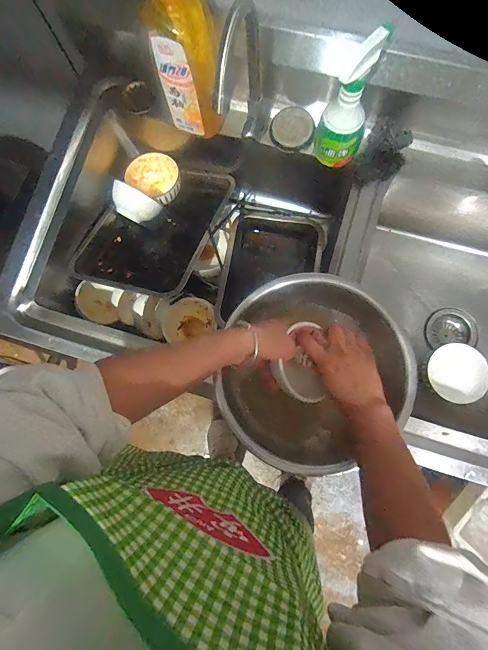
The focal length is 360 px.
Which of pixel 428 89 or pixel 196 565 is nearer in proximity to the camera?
pixel 196 565

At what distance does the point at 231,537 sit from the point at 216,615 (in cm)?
9.7

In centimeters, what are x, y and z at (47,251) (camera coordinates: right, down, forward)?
(-36.1, -13.6, 65.4)

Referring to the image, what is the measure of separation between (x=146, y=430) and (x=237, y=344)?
0.978 m

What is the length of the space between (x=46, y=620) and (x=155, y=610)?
5.0cm

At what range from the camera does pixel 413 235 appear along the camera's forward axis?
77.7 centimetres

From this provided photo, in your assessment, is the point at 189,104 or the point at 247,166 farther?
the point at 247,166

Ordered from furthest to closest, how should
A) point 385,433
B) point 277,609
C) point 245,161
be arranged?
point 245,161, point 385,433, point 277,609

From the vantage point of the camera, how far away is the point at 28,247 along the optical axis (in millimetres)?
645

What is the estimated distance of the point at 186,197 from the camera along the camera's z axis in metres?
0.808

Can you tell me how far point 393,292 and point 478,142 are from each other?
0.358 meters

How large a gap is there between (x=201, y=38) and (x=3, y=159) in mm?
711

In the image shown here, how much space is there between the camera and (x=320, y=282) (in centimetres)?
53.1

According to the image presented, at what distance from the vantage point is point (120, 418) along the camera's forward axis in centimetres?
32.6

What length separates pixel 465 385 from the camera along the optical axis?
0.692 metres

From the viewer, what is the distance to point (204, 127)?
64.9 cm

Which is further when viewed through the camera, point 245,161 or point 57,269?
point 245,161

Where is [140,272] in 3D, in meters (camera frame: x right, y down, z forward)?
(-0.230, -0.117, 0.793)

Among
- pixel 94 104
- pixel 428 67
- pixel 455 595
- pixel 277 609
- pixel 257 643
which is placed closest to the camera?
pixel 257 643

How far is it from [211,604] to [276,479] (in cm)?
111.9

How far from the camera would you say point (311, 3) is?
0.510 m

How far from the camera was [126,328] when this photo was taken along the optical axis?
0.760m

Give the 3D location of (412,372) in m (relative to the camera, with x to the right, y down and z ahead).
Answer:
(0.237, 0.066, 0.502)
